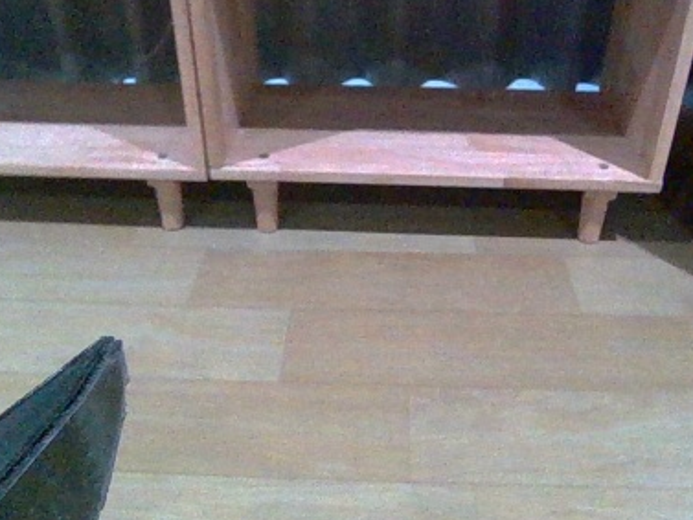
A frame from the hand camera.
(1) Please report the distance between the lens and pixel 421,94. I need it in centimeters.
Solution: 115.7
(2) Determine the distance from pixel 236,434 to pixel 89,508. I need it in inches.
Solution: 27.8
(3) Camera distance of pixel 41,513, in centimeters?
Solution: 8.1
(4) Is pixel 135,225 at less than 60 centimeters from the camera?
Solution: no
